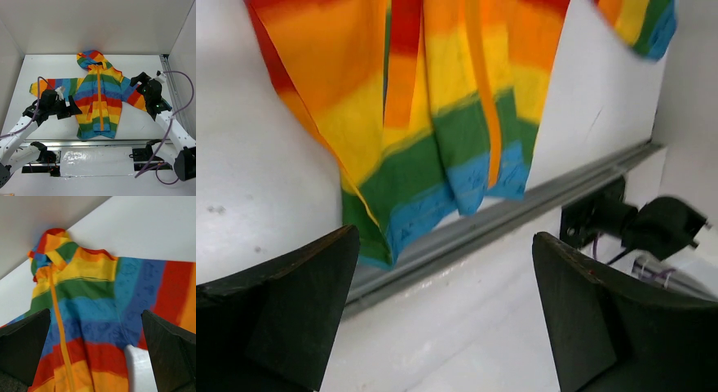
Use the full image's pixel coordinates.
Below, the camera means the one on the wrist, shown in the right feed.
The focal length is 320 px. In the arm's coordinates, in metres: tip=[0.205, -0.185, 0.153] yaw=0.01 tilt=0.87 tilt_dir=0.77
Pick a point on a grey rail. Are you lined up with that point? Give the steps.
Grey rail: at (522, 204)
Spot straight below the gripper: (332, 174)
Offset right in the picture ≈ 0.245 m
Offset up in the picture ≈ -0.082 m
Picture right, in the arm's axes = (cos(yaw), sin(yaw)) = (cos(0.01), sin(0.01)) = (1.000, 0.010)
Picture up, in the arm's axes = (-sin(yaw), cos(yaw)) = (-0.010, 1.000)
Move = offset right × picture right + offset up × picture up = 0.245 × (1.000, 0.010) + (-0.082) × (-0.010, 1.000) = (0.246, -0.080) m
New position = tip + move = (0.205, -0.185) + (0.246, -0.080) = (0.451, -0.265) m
Distance to move = √(0.246² + (-0.080)²) = 0.259 m
Lined up (within 0.02 m)? 0.259 ≥ 0.02, so no
